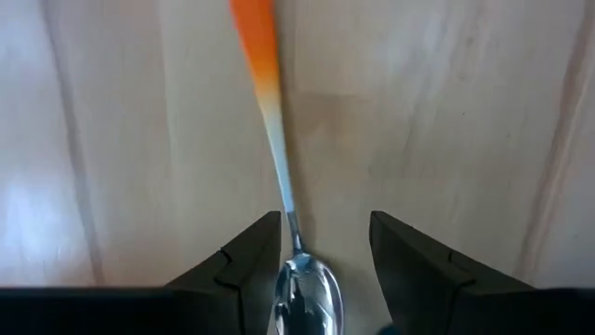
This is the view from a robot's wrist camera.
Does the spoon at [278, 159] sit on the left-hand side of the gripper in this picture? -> yes
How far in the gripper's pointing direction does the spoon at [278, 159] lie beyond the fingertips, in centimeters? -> 2.7 centimeters
